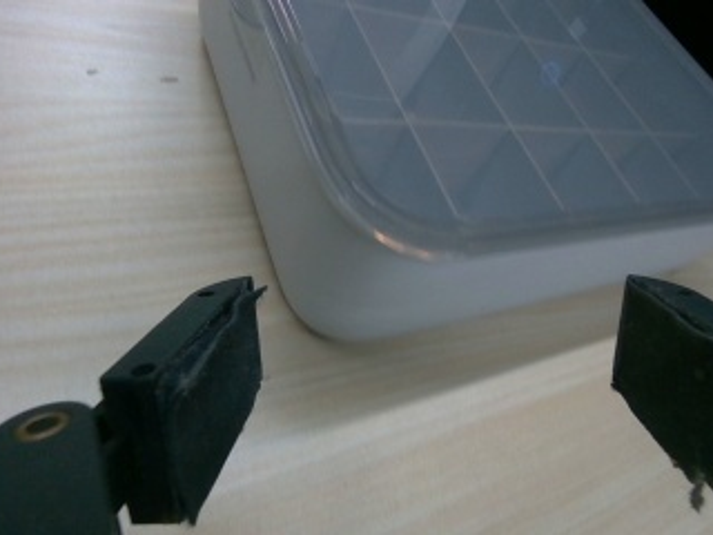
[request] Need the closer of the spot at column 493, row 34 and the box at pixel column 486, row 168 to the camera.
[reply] The box at pixel column 486, row 168
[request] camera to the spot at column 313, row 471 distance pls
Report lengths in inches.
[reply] 6.8in
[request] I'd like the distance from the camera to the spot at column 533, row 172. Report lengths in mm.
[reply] 218mm
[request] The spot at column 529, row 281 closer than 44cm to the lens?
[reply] Yes
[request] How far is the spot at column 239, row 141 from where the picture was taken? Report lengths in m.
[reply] 0.225m
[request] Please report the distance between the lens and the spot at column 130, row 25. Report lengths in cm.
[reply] 26.4cm
